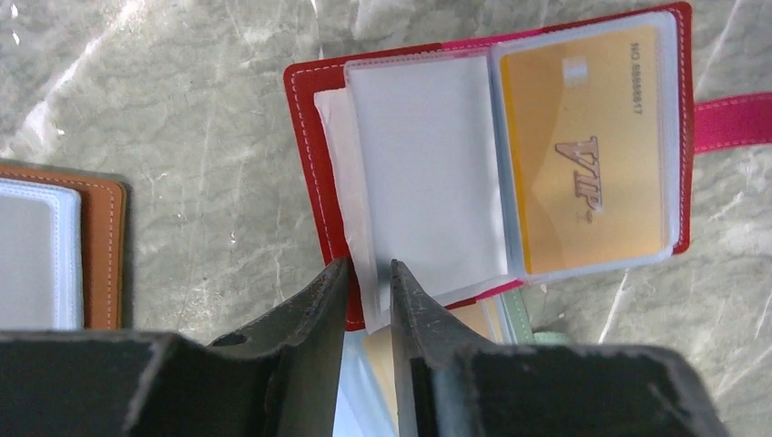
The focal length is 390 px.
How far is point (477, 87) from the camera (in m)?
0.15
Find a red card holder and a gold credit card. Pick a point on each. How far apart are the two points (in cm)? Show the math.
Red card holder: at (314, 76), depth ≈ 14.9 cm
Gold credit card: at (580, 95), depth ≈ 14.2 cm
Offset across the image ≈ 9.8 cm
Depth offset = 14.9 - 14.2 = 0.7 cm
Straight-line distance = sqrt(offset across the image^2 + depth offset^2) = sqrt(9.8^2 + 0.7^2) = 9.8 cm
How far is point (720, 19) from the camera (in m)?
0.16
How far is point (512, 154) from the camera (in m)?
0.15
